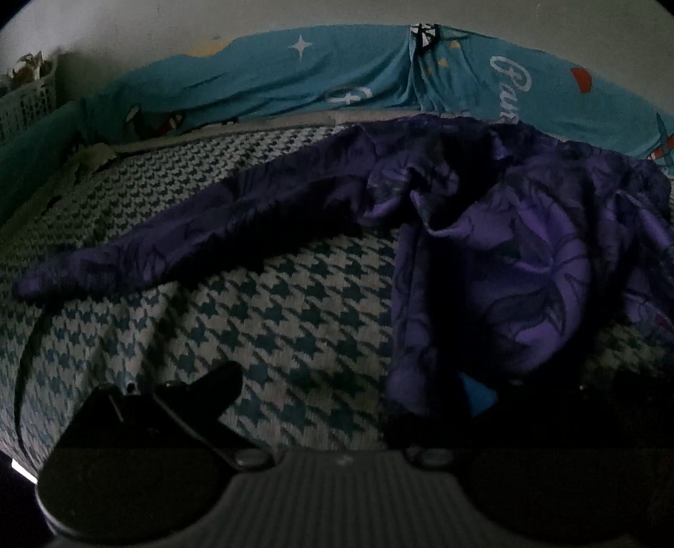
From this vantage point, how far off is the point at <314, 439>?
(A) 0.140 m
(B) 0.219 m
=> (A) 0.140 m
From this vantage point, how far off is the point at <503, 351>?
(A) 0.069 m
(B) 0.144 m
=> (B) 0.144 m
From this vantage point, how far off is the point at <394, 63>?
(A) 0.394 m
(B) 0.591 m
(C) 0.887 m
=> (A) 0.394 m
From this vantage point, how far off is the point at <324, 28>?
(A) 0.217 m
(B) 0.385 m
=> (B) 0.385 m
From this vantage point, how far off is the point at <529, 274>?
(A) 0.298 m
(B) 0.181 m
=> (B) 0.181 m
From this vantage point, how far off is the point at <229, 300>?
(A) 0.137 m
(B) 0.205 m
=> (B) 0.205 m
